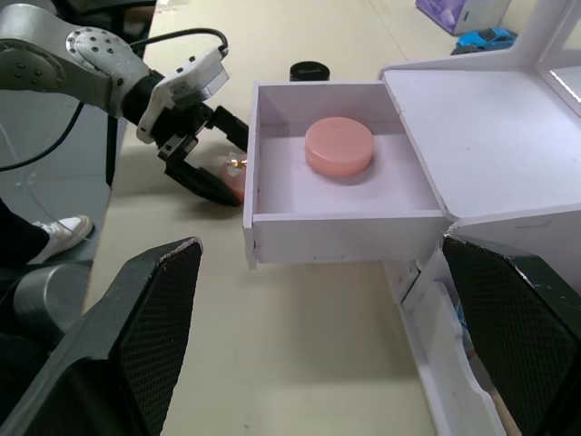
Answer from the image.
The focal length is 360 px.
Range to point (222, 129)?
Approx. 35.1 centimetres.

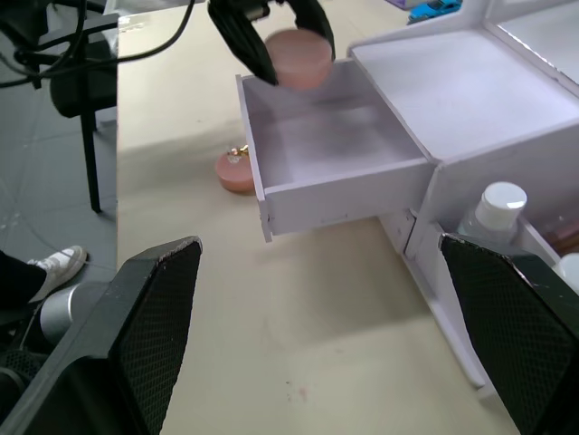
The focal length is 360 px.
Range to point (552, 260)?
Approx. 19.1 centimetres.

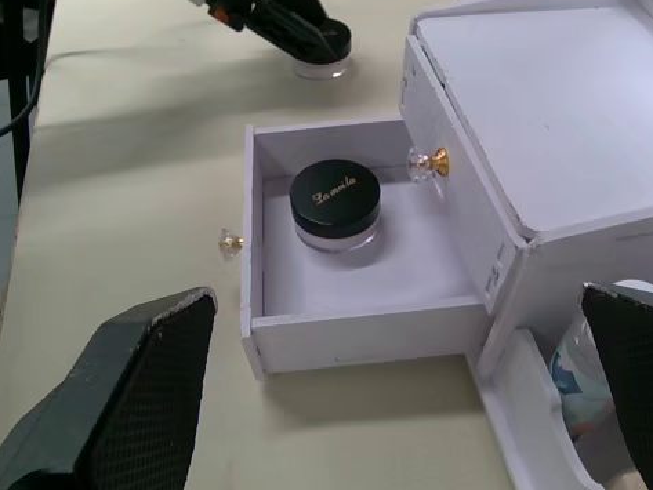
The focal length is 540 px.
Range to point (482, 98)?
Approx. 24.1 centimetres.

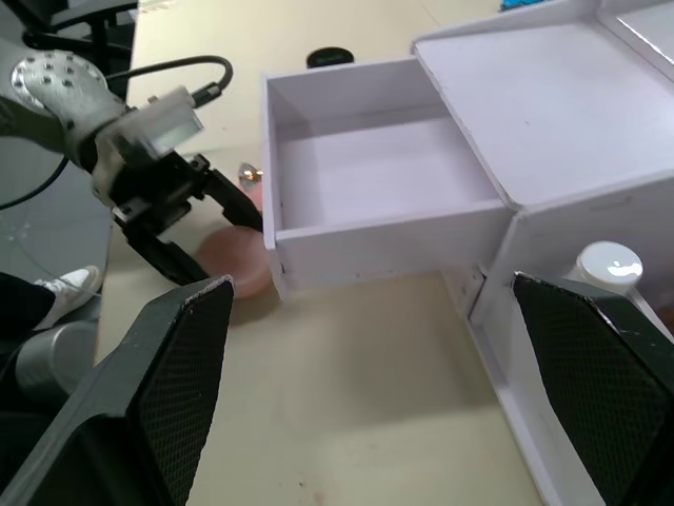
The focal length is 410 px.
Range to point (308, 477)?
Approx. 22.9 centimetres.

